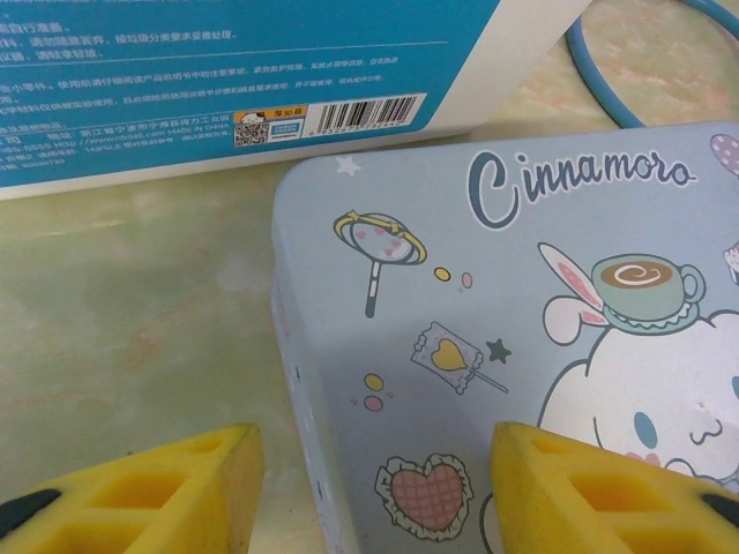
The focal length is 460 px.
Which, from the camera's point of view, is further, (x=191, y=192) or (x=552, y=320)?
(x=191, y=192)

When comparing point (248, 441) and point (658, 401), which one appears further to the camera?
point (658, 401)

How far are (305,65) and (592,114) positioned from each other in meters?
0.196

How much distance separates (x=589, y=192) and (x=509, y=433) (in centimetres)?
7.9

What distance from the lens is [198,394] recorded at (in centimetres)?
15.3

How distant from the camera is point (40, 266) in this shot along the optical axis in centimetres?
15.5

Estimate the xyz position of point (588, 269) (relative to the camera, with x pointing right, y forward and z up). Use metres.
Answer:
(0.058, 0.119, 0.002)

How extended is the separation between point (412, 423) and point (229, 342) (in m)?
0.091

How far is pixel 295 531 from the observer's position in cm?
14.4

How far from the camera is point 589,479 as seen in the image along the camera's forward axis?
7.1cm

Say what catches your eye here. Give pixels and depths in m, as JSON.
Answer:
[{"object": "blue storage box", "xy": [232, 69], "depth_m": 0.131}]

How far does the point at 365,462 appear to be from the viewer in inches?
3.46

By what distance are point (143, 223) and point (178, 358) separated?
0.177 ft

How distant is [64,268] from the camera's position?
157 mm

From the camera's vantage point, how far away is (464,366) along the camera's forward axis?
100mm

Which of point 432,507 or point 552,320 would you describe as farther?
point 552,320

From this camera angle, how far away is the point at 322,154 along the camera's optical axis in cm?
19.1

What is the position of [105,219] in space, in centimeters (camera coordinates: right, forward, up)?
(-9.8, 16.7, 2.1)
